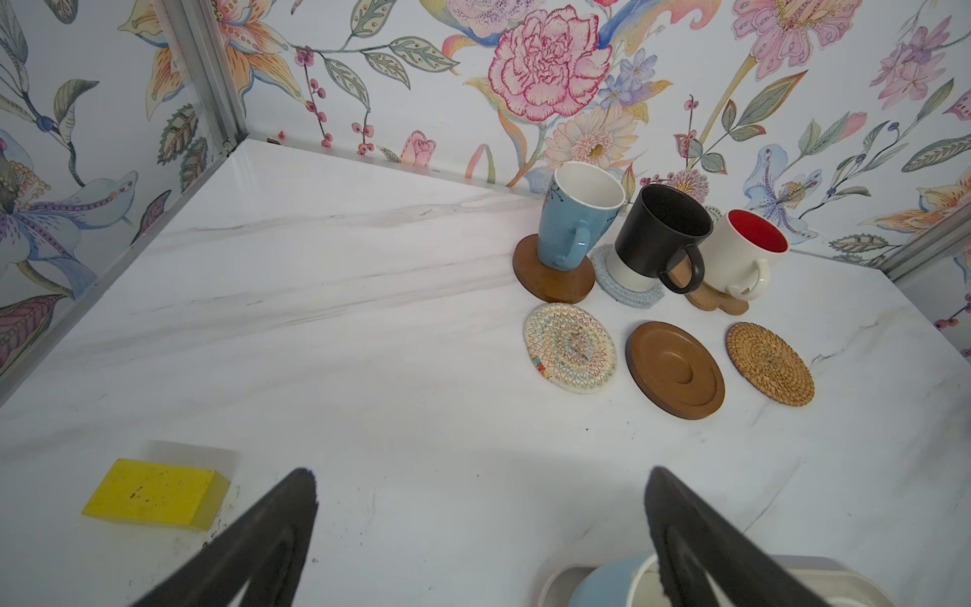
the yellow block @ x=143, y=494 left or right of hand: Left.
the pale blue cup @ x=571, y=213 left or right of hand: Right.
remaining TCP advance to the yellow block @ x=143, y=494: 7.2cm.
remaining TCP advance to the pale blue cup @ x=571, y=213: 29.2cm.
up/down move to align with the yellow block @ x=143, y=494 (tool frame): Down by 10.8cm.
